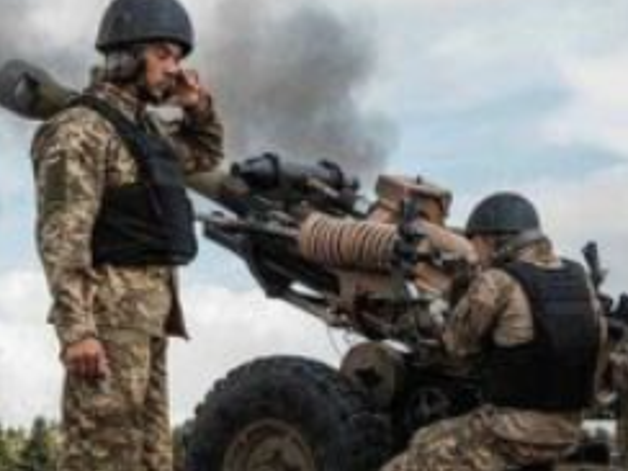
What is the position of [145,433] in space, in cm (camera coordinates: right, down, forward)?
(-75, 88, 702)

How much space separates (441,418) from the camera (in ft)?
29.8

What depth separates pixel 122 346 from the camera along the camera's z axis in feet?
22.4

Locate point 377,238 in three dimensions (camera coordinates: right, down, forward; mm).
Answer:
(368, 15, 9384)

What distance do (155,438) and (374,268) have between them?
271 centimetres

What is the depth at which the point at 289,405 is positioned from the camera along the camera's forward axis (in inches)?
349

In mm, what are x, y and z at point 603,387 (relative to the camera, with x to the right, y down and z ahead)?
(1705, 898, 9539)

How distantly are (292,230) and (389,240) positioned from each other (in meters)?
0.87

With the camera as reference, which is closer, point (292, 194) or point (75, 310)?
point (75, 310)

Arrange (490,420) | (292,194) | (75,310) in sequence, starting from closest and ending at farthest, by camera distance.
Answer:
1. (75,310)
2. (490,420)
3. (292,194)

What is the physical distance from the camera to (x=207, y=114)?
757cm

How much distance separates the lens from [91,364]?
646 centimetres

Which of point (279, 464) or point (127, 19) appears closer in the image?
point (127, 19)

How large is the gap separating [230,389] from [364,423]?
3.04ft

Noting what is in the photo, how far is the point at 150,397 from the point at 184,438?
2595 millimetres

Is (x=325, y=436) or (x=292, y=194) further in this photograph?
(x=292, y=194)

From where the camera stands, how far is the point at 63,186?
22.0 ft

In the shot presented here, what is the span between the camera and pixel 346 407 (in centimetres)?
868

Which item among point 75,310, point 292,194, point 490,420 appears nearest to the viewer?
point 75,310

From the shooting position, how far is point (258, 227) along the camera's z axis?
33.1 ft

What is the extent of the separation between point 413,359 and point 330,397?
2.23ft

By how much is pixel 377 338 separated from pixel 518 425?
1.35 metres

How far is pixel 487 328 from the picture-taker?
8.37 m
